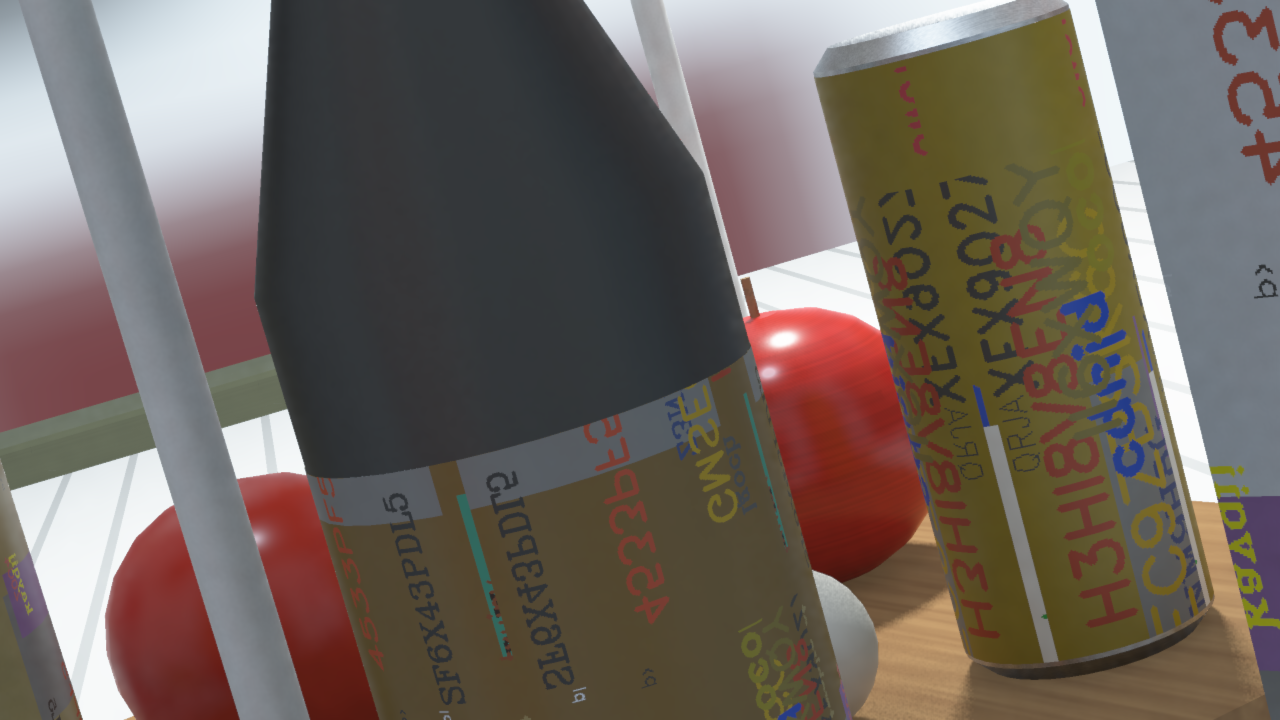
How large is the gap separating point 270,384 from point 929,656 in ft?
4.07

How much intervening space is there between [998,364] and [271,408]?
4.255 feet

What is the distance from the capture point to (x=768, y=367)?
0.59m

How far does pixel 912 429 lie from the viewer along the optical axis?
1.670 ft

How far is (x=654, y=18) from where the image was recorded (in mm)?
762

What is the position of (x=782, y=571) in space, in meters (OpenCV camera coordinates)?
(0.018, 0.027, 0.312)

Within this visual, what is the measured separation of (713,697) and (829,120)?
0.722ft

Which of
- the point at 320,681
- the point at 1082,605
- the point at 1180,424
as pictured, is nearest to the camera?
the point at 1082,605

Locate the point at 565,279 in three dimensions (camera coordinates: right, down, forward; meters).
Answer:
(-0.009, -0.009, 0.293)

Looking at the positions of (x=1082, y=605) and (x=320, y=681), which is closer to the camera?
(x=1082, y=605)

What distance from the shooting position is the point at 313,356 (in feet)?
0.99

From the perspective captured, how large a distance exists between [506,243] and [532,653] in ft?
0.16

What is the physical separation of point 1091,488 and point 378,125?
0.23 metres

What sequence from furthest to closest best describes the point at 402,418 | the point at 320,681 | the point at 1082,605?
the point at 320,681 → the point at 1082,605 → the point at 402,418

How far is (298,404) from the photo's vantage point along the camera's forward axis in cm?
30.9

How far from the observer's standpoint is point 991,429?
49.1cm

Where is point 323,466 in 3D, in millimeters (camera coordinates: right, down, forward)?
(-39, 13, 308)

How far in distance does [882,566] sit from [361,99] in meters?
0.35

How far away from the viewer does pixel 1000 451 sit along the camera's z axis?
0.49m

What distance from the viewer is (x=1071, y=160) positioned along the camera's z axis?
48.6cm

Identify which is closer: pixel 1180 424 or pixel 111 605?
pixel 111 605

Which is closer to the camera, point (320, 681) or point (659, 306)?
point (659, 306)

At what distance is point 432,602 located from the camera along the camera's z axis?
0.30m
